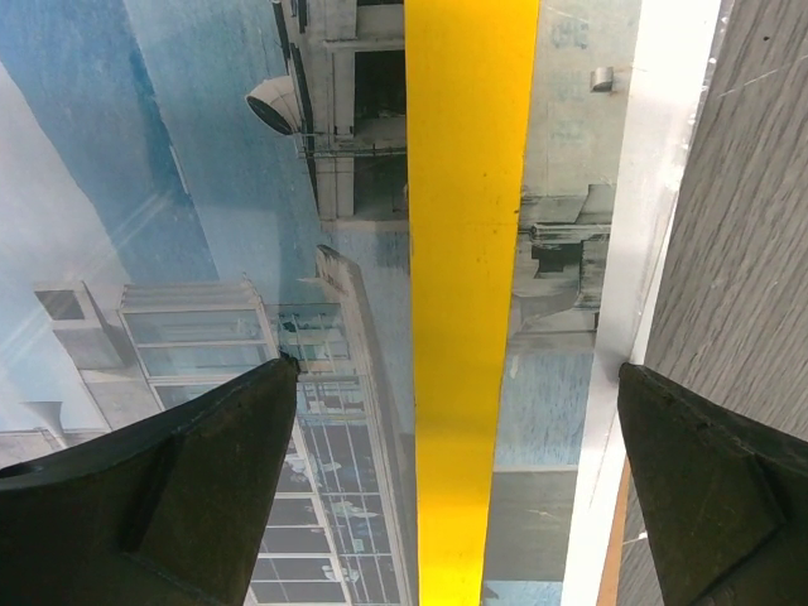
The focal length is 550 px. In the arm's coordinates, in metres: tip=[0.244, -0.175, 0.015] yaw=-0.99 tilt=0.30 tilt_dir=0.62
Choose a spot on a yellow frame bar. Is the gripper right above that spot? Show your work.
Yellow frame bar: at (471, 38)
Spot straight below the gripper: (456, 371)
Offset right in the picture ≈ 0.004 m
Offset up in the picture ≈ 0.086 m
Picture right, in the arm's axes = (cos(yaw), sin(yaw)) = (cos(-0.99), sin(-0.99)) = (0.549, -0.836)
Picture up, in the arm's axes = (-sin(yaw), cos(yaw)) = (0.836, 0.549)
Move = offset right * picture right + offset up * picture up = 0.004 * (0.549, -0.836) + 0.086 * (0.836, 0.549) = (0.074, 0.044) m
New position = tip + move = (0.244, -0.175) + (0.074, 0.044) = (0.318, -0.131) m
Distance to move = sqrt(0.074^2 + 0.044^2) = 0.086 m
Lined up (within 0.02 m)? 0.086 >= 0.02, so no
